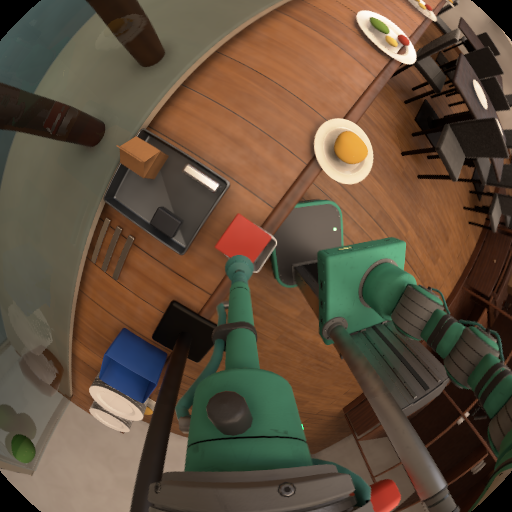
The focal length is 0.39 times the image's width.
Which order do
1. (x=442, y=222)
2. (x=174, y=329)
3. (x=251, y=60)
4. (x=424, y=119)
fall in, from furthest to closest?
(x=442, y=222)
(x=424, y=119)
(x=174, y=329)
(x=251, y=60)

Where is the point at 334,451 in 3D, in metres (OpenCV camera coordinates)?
(1.874, 4.667, 2.918)

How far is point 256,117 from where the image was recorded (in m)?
0.406

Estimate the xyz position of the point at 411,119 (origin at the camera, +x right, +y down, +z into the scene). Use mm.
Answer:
(1525, -1338, 1228)

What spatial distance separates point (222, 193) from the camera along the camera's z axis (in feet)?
1.345

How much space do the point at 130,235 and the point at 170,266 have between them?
137 mm

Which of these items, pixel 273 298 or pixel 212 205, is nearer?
pixel 212 205

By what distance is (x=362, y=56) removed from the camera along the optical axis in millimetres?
344

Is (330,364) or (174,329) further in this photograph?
(330,364)

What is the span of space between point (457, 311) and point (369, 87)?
11.481 feet

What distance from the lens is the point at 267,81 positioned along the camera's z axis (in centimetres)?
37.5

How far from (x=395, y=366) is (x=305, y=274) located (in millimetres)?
740

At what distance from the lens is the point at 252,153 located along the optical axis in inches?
17.09

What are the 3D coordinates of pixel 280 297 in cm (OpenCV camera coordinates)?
(20.2, 34.3, 163.3)

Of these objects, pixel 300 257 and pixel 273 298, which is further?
pixel 273 298

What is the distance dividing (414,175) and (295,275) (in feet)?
5.120

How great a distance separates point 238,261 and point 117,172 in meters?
0.401

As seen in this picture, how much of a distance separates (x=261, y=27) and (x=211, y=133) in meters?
0.399

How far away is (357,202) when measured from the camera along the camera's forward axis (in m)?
1.447

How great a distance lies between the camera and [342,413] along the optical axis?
2478 millimetres

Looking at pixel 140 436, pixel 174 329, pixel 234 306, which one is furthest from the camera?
pixel 140 436

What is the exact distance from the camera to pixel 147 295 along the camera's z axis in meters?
0.518

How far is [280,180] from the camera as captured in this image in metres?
0.459
